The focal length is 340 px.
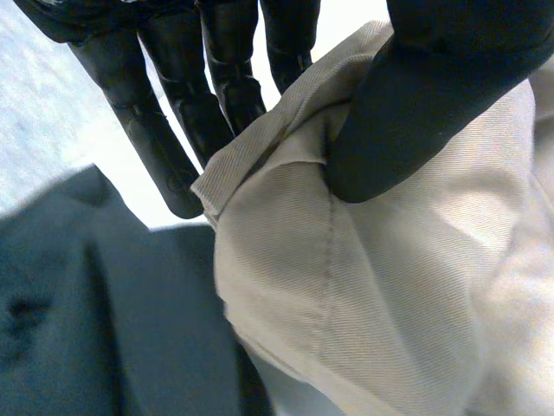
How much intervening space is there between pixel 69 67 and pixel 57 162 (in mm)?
166

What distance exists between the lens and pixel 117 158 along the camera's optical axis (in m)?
0.530

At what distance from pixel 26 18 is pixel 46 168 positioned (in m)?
0.236

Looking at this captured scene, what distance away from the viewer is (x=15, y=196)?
1.926 ft

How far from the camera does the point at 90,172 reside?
0.376 m

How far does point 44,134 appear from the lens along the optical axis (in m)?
0.580

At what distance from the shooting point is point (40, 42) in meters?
0.536

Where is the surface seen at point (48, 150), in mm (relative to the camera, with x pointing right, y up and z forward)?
(-403, 106, 591)

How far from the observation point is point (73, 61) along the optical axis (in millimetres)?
569

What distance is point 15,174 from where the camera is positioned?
576 mm

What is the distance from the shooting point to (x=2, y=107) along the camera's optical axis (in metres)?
0.537

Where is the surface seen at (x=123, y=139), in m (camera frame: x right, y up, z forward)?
(-0.271, 0.124, 0.594)

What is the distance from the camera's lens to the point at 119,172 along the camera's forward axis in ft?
1.566

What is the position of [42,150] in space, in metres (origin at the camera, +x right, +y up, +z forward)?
(-0.409, 0.105, 0.586)
